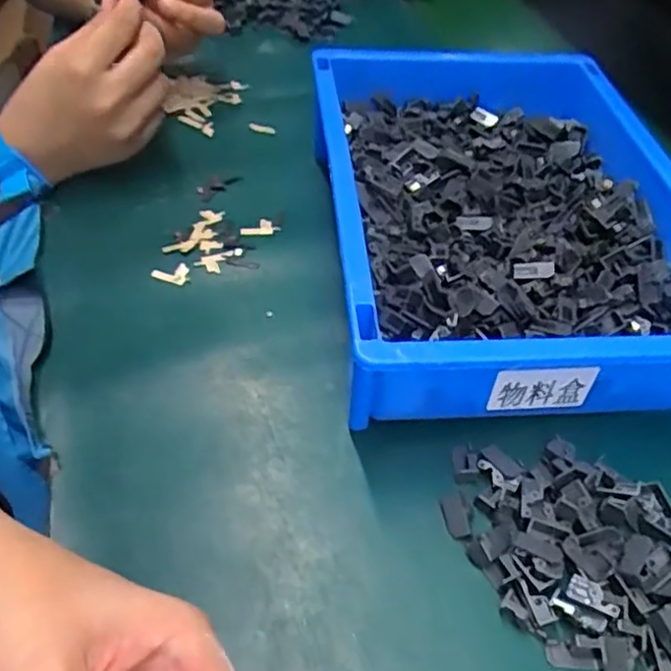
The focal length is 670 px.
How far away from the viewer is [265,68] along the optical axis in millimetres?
654

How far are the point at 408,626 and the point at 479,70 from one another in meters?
0.40

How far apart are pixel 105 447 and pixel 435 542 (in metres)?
0.17

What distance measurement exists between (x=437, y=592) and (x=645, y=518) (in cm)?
9.9

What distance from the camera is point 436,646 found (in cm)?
26.4

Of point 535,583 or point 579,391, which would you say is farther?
point 579,391

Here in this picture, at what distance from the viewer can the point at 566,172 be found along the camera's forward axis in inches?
18.21

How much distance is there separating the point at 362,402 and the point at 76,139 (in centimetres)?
29.7

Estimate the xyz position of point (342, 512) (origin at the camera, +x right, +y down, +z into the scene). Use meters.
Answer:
(0.003, 0.086, 0.315)

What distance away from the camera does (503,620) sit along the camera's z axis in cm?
27.0

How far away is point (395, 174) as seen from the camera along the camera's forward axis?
43.9 centimetres

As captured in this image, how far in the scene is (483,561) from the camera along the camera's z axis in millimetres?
287

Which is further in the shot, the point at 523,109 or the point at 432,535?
the point at 523,109

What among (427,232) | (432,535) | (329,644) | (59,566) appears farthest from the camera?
(427,232)

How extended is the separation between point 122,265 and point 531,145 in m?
0.29

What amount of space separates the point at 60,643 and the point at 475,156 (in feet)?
1.30

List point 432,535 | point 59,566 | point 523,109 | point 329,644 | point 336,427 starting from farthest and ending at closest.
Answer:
1. point 523,109
2. point 336,427
3. point 432,535
4. point 329,644
5. point 59,566

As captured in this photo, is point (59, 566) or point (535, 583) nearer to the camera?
point (59, 566)

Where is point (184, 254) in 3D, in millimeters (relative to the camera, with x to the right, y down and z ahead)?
(-99, -51, 444)

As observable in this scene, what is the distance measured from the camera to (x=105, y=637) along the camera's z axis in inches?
7.05

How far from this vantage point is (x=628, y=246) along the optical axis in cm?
39.4

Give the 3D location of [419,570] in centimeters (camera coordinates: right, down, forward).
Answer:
(3.7, 10.5, 28.9)

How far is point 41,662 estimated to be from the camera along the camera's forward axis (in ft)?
0.54
